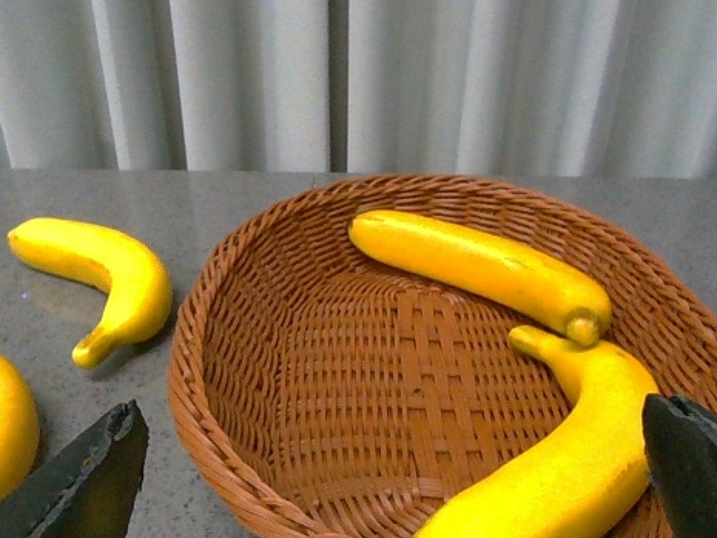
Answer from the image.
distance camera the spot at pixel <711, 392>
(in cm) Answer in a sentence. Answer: From where the picture was taken, the spot at pixel <711, 392> is about 27.3 cm away.
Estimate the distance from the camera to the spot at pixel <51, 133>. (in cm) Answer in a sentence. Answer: By my estimate, the spot at pixel <51, 133> is 63.5 cm from the camera.
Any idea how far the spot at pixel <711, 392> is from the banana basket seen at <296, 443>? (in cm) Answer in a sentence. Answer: From the spot at pixel <711, 392> to the banana basket seen at <296, 443> it is 18.6 cm.
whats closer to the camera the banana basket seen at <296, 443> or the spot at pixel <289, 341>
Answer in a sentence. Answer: When the banana basket seen at <296, 443> and the spot at pixel <289, 341> are compared by distance to the camera, the closer is the banana basket seen at <296, 443>.
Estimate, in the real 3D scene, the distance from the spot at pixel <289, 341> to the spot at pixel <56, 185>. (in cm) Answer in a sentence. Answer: In the real scene, the spot at pixel <289, 341> and the spot at pixel <56, 185> are separated by 38.2 cm, point to point.
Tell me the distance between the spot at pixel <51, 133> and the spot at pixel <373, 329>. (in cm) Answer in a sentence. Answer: In the real scene, the spot at pixel <51, 133> and the spot at pixel <373, 329> are separated by 46.1 cm, point to point.
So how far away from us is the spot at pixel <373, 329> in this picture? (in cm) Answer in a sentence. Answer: Seen from the camera, the spot at pixel <373, 329> lies at a depth of 37.5 cm.
